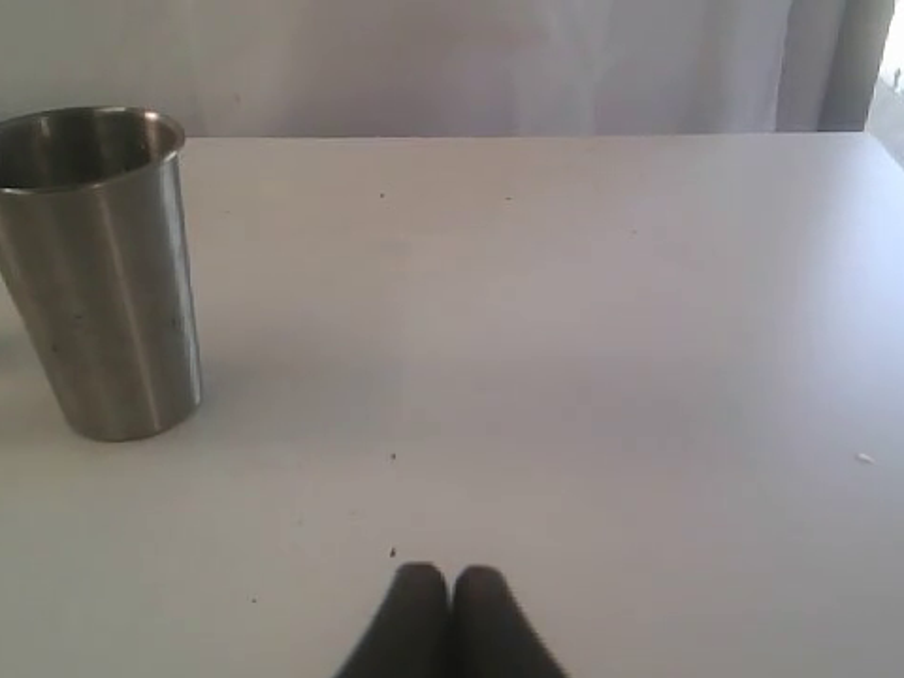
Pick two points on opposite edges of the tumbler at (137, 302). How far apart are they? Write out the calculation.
Real size ≈ 14.0 cm
Edge pixels: (43, 111), (192, 413)
Apparent size = √((192 − 43)² + (413 − 111)²) = 337 px
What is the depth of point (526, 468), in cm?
39.0
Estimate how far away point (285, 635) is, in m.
0.32
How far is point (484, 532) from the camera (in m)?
0.36
